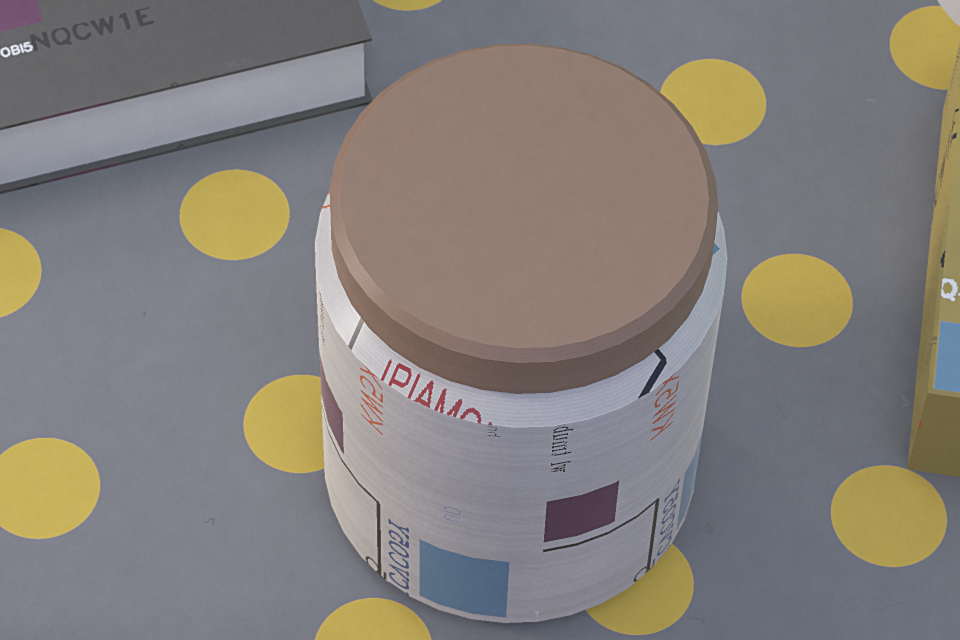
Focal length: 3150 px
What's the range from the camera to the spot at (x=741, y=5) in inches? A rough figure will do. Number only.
30

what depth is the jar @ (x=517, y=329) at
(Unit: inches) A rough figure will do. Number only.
23

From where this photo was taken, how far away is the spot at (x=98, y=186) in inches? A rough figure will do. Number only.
29

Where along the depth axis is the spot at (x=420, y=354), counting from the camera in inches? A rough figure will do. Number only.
23

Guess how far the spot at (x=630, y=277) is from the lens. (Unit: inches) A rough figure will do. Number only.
23

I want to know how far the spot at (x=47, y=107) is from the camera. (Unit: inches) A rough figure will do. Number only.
28

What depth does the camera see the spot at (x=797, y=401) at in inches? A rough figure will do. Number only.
28

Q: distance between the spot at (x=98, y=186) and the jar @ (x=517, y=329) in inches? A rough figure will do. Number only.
7

